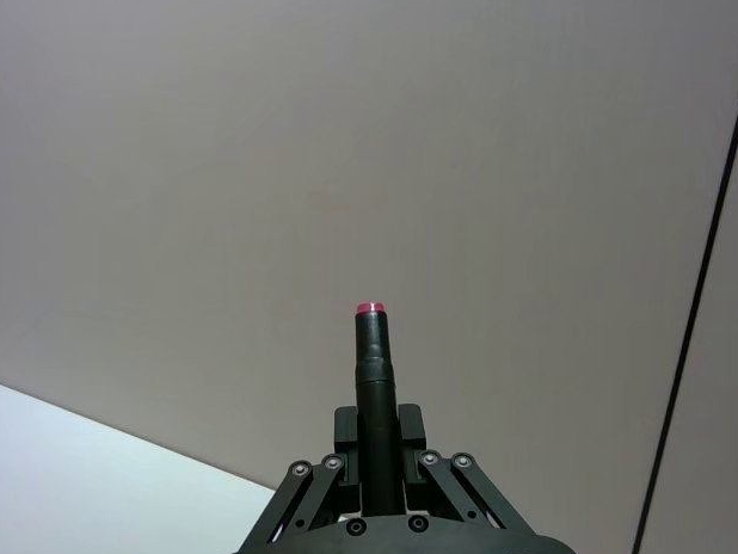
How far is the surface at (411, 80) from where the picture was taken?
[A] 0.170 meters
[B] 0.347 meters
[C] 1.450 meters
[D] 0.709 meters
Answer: [B]
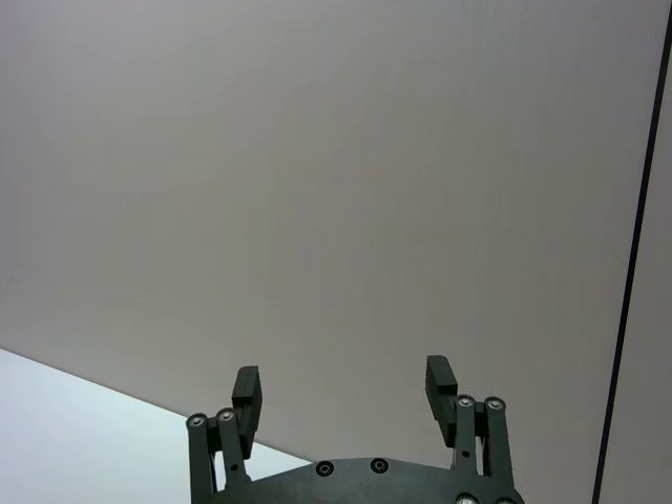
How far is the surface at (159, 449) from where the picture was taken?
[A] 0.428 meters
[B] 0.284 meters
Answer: [A]
